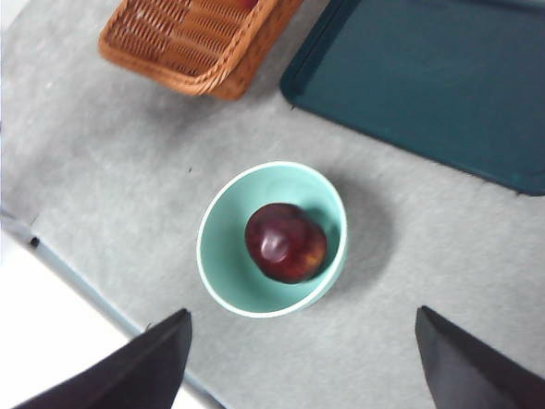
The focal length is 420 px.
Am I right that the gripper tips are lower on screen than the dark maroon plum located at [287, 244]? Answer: Yes.
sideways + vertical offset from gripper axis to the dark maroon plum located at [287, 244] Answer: It's 1.2cm left and 5.1cm down.
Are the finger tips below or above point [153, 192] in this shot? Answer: The finger tips appear below point [153, 192] in the shot.
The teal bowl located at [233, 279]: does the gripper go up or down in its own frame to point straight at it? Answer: Go down.
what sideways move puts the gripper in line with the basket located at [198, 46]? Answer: 11.8cm left.
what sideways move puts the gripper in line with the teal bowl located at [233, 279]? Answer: 5.7cm left.
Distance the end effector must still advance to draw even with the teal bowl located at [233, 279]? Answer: Estimated 19.2cm.
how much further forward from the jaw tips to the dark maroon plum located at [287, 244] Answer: It's 16.6cm.
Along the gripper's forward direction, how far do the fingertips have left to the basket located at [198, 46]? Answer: 40.6cm more.
